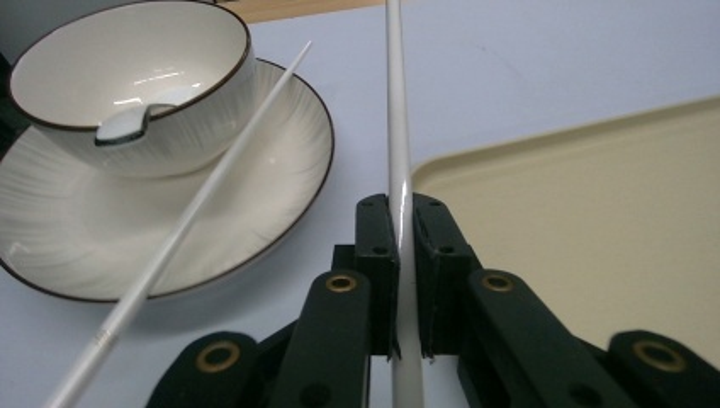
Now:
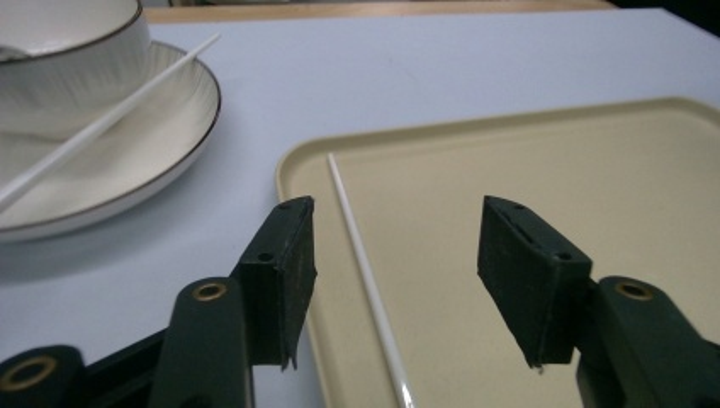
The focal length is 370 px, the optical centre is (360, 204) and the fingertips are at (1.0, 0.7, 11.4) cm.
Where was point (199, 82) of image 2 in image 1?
[300, 98]
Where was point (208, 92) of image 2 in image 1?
[312, 110]
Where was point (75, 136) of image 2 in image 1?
[207, 181]
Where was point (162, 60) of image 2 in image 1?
[258, 76]
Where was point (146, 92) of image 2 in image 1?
[259, 121]
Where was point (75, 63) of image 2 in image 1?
[203, 109]
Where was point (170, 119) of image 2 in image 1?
[275, 141]
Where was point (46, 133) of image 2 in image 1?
[174, 173]
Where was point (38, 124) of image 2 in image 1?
[167, 169]
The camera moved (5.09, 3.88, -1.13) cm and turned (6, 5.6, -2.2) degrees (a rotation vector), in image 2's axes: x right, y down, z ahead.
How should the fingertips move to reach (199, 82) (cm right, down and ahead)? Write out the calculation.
In image 1: (300, 98)
Lens distortion: small
Corrected for the turn = (300, 98) rotated by (-6, -5.6, 2.2) degrees = (268, 134)
Shift in x = 268 - 199 = 69 px
Pixels from centre = 268 - 360 = -92 px
Depth = (focal length · move right - pixels from centre · move ahead) / shift = (370 · 5.09 - (-92) · (-1.13)) / 69 = (1883.3 - 103.96) / 69 = 1779.34 / 69 = 25.8 cm
Right of the camera = (x - centre x) · depth / focal length = (199 - 360) · 25.8 / 370 = -11.2 cm
Down from the camera = (y - centre y) · depth / focal length = (82 - 204) · 25.8 / 370 = -8.5 cm
From the fingertips = (right, down, depth) - fingertips = (-11.2, -8.5, 25.8) - (1.0, 0.7, 11.4) = (-12.2, -9.2, 14.4) cm
Between the fingers? no
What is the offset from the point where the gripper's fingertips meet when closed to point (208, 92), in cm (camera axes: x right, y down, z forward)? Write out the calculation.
In image 1: (312, 110)
Lens distortion: small
Corrected for the turn = (312, 110) rotated by (-6, -5.6, 2.2) degrees = (279, 147)
Shift in x = 279 - 208 = 71 px
Pixels from centre = 279 - 360 = -81 px
Depth = (focal length · move right - pixels from centre · move ahead) / shift = (370 · 5.09 - (-81) · (-1.13)) / 71 = (1883.3 - 91.53) / 71 = 1791.77 / 71 = 25.2 cm
Right of the camera ≈ -10.5 cm
Down from the camera ≈ -7.7 cm
From the fingertips = (right, down, depth) - fingertips = (-10.5, -7.7, 25.2) - (1.0, 0.7, 11.4) = (-11.5, -8.4, 13.8) cm
Between the fingers? no
